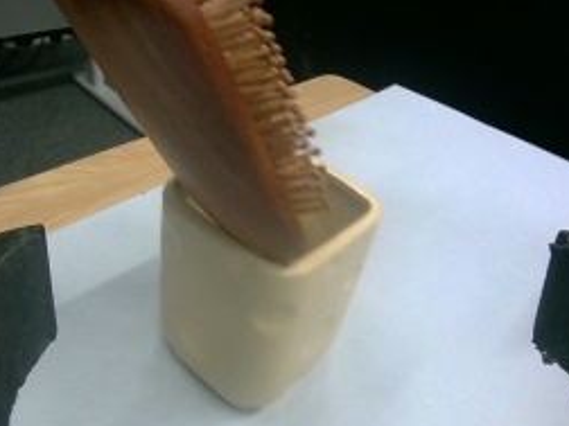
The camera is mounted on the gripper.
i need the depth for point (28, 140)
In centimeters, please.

I'd estimate 147.2cm.

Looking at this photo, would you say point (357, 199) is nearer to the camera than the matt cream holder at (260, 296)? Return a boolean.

false

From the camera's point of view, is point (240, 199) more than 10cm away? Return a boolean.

true

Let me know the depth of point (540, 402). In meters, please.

Point (540, 402) sits about 0.301m away.

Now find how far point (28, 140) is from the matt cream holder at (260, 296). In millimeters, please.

About 1517mm, straight-line.

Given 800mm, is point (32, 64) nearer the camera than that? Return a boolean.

false

